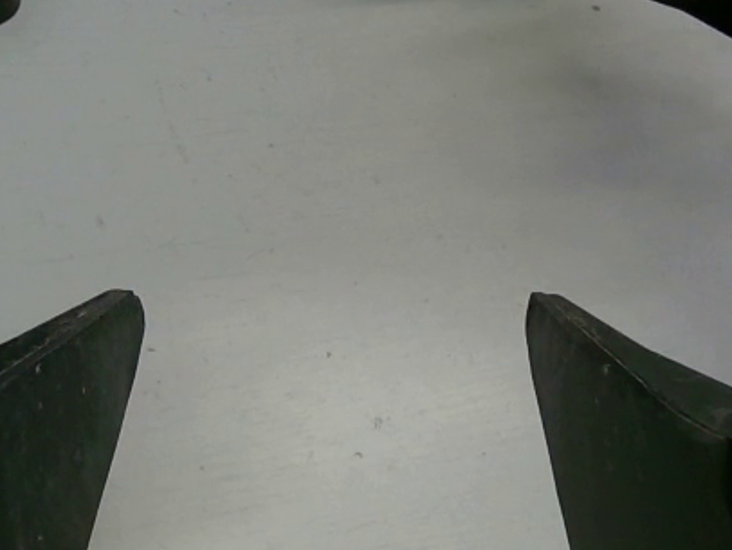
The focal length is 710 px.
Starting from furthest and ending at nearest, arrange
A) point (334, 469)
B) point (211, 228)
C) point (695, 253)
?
1. point (695, 253)
2. point (211, 228)
3. point (334, 469)

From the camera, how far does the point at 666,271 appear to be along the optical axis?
461 millimetres

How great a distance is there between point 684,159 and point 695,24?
0.464ft

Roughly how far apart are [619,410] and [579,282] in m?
0.360

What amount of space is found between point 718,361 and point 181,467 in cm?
32.4

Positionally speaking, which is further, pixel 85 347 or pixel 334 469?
pixel 334 469

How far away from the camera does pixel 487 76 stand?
0.497 meters

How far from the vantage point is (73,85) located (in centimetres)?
42.8

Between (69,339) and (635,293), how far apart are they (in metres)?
0.399

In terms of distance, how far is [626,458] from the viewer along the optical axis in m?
0.097

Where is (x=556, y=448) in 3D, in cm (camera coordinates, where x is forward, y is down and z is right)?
(13.1, 3.1, 3.4)

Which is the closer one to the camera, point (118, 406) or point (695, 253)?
point (118, 406)

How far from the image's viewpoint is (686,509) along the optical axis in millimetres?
80

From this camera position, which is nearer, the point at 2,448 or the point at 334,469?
the point at 2,448

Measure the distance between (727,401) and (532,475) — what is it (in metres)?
0.317

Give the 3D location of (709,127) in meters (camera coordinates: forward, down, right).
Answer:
(0.520, -0.110, 0.255)

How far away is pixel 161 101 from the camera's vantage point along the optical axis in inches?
17.15

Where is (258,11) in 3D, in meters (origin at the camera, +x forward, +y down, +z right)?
(0.479, -0.183, -0.075)

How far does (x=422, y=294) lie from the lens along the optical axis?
42.0 centimetres

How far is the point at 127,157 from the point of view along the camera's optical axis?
0.416 meters

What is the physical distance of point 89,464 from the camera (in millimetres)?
126

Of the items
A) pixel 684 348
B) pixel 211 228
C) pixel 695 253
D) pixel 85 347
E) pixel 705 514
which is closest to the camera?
pixel 705 514

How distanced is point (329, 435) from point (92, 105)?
0.244 meters
